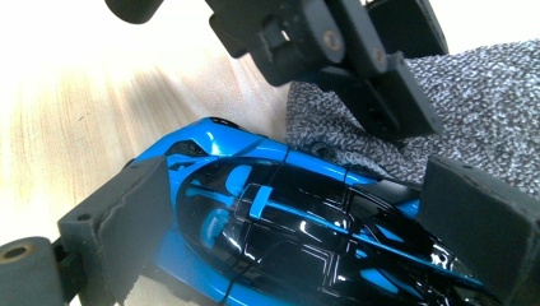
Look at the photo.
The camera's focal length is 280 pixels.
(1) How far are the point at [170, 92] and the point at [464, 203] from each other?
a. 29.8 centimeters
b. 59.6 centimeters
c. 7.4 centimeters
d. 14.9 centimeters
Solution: d.
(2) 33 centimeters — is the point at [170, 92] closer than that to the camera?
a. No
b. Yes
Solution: b.
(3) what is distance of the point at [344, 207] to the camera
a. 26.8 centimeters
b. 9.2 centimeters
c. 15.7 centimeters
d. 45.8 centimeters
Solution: b.
